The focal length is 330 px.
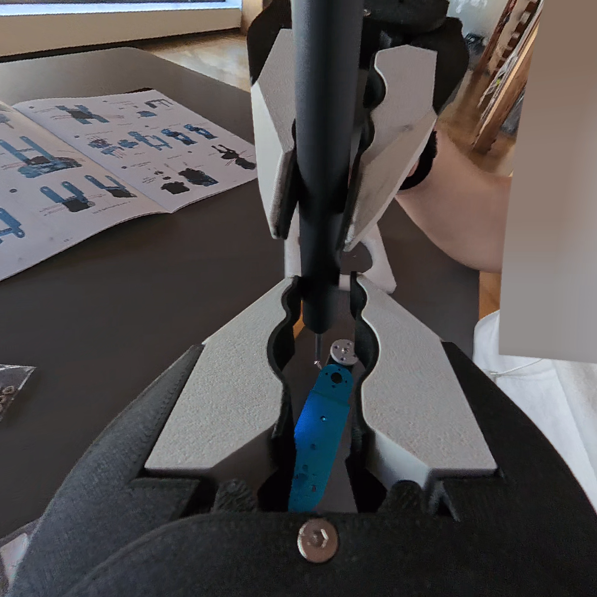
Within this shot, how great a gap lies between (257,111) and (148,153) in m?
0.390

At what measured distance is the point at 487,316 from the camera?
35.7 centimetres

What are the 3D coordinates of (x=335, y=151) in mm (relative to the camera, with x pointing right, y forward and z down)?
(12, 96, -42)

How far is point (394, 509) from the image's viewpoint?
2.15 inches

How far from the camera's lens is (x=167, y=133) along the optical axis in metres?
0.500

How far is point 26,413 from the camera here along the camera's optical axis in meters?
0.218

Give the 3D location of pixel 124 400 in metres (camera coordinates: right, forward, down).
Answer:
(-0.114, 0.233, 0.068)

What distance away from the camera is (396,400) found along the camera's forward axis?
7.5 centimetres

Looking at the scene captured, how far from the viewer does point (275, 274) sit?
0.343 metres

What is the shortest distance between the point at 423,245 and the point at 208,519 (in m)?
0.435

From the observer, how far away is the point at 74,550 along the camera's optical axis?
55mm

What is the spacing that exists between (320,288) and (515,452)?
0.090 meters

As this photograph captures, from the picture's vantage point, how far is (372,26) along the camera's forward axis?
145 millimetres

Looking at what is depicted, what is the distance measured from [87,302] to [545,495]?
12.23 inches

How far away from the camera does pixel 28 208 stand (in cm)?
33.3

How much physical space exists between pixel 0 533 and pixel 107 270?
0.633 feet

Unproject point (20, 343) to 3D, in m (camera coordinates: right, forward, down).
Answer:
(-0.189, 0.250, 0.031)

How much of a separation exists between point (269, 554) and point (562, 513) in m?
0.049
